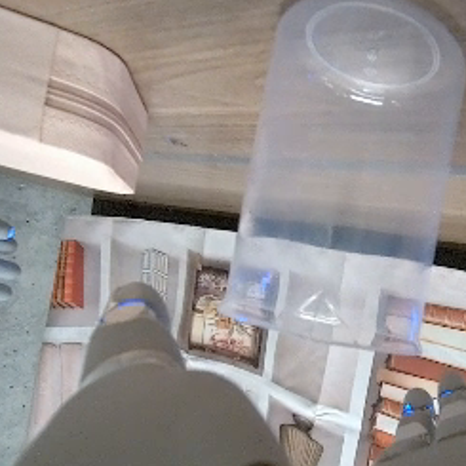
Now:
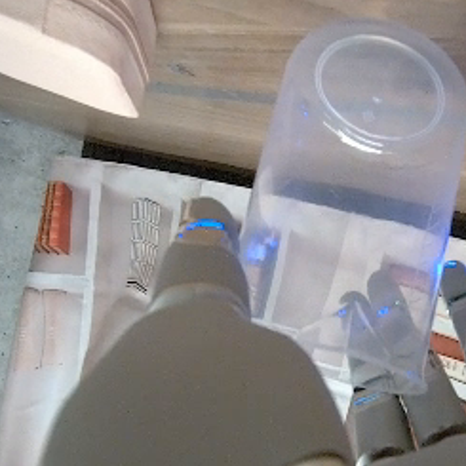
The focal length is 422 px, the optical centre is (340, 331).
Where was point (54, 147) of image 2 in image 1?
[65, 206]
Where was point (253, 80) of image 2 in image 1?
[240, 147]
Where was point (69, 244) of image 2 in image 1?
[83, 298]
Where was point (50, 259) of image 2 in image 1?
[65, 314]
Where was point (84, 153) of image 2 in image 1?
[94, 209]
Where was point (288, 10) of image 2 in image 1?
[261, 95]
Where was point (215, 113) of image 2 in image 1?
[210, 172]
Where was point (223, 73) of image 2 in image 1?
[212, 142]
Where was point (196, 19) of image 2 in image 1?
[182, 104]
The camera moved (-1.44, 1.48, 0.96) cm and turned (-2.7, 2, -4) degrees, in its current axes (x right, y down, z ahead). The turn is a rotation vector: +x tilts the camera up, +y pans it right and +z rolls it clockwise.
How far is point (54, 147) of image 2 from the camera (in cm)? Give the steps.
In image 1: (65, 206)
Lens distortion: small, but non-square pixels can throw off triangulation
Depth ~ 82.9 cm
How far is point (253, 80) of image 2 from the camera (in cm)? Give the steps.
In image 1: (240, 147)
Lens distortion: small, but non-square pixels can throw off triangulation
Depth ~ 28.3 cm
